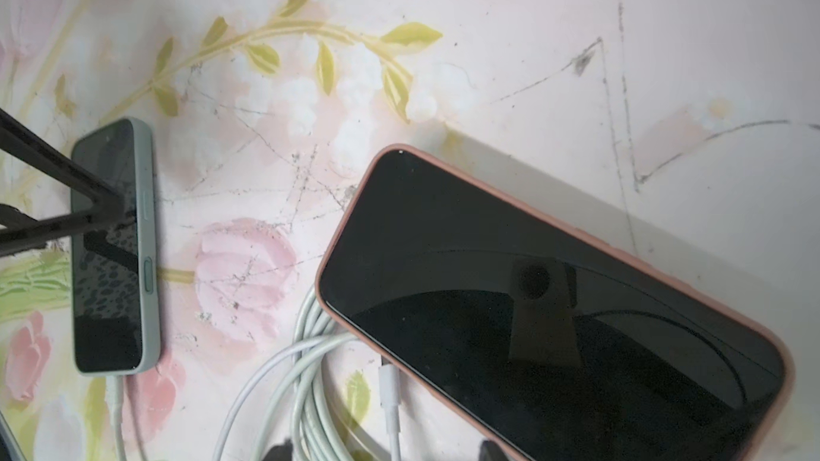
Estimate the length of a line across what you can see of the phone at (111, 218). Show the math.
True span ≈ 14.8 cm
Opposite edges: (107, 125), (118, 374)
Apparent span = √((118 − 107)² + (374 − 125)²) = 249 px
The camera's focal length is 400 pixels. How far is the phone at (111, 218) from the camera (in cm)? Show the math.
Distance from the camera = focal length × true span / apparent span = 400 × 14.8 / 249 = 23.8 cm
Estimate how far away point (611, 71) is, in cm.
15.6
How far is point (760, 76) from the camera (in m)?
0.138
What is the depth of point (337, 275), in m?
0.169
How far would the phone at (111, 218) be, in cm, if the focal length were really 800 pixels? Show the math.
Distance from the camera = focal length × true span / apparent span = 800 × 14.8 / 249 = 47.6 cm
